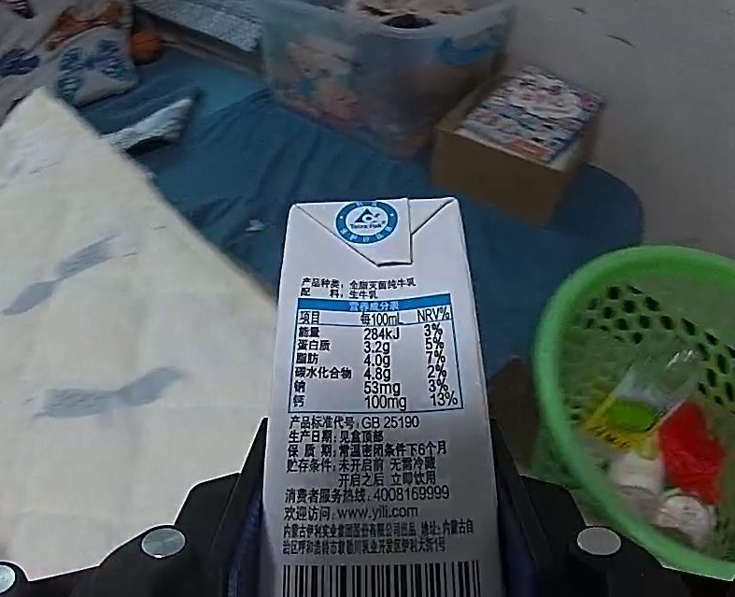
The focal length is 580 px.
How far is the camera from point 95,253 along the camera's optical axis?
34.7 centimetres

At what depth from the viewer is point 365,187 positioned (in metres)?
0.90

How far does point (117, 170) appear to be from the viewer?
1.300 ft

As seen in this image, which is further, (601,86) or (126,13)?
(126,13)

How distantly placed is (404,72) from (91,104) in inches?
30.07

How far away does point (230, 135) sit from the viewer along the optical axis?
3.356 ft

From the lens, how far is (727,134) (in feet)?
2.55

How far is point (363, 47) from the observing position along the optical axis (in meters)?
0.86

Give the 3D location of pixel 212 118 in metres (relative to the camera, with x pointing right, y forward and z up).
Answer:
(-0.307, 1.071, 0.355)

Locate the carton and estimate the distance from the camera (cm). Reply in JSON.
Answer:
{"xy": [382, 441], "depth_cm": 10.0}

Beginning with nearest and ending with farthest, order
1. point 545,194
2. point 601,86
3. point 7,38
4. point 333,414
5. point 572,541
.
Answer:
point 572,541
point 333,414
point 545,194
point 601,86
point 7,38

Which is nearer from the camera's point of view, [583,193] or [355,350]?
[355,350]

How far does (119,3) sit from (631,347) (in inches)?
56.21

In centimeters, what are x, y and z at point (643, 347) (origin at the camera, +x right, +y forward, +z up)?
(24.1, 46.0, -4.3)

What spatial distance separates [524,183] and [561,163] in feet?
0.22

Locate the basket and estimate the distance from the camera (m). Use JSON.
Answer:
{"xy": [573, 310], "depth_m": 0.372}

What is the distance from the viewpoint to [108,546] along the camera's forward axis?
0.22 metres

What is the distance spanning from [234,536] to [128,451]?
202 millimetres

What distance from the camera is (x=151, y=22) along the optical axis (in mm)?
1343
